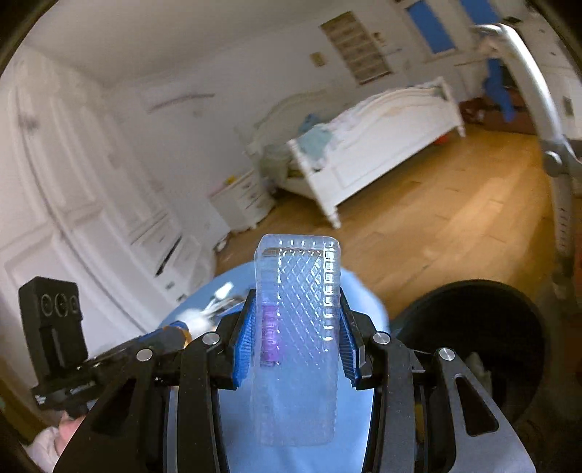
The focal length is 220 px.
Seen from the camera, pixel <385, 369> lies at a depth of 0.06 m.
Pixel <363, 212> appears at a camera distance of 1.59 m.
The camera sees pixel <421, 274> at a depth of 0.88 m.
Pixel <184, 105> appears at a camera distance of 2.49 m.
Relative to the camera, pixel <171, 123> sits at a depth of 2.35 m.
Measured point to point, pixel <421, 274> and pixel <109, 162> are 2.05 m apart.
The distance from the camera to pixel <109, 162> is 1.15 m.
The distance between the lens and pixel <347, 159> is 1.48 m.
